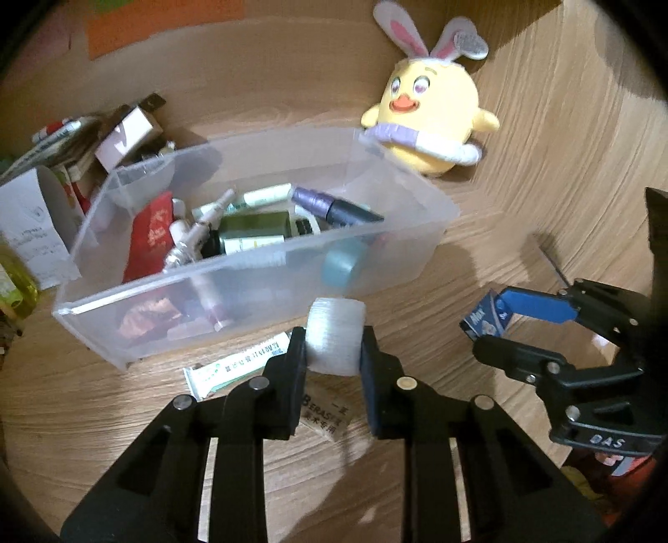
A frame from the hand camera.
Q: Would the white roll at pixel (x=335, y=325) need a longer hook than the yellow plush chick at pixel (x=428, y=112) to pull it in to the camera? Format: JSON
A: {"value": "no"}
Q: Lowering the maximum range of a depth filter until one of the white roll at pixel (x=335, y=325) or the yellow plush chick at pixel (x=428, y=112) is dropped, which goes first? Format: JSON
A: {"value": "the yellow plush chick"}
